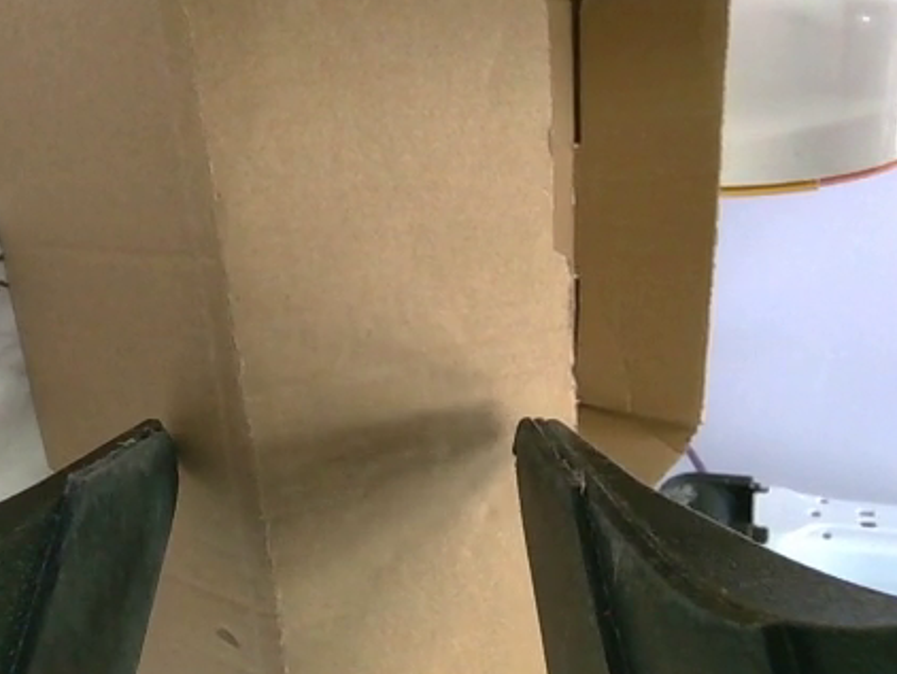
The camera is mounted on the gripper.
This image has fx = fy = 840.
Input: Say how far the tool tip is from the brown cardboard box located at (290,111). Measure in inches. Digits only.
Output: 2.3
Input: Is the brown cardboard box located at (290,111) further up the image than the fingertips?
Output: yes
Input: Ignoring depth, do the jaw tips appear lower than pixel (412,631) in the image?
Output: no
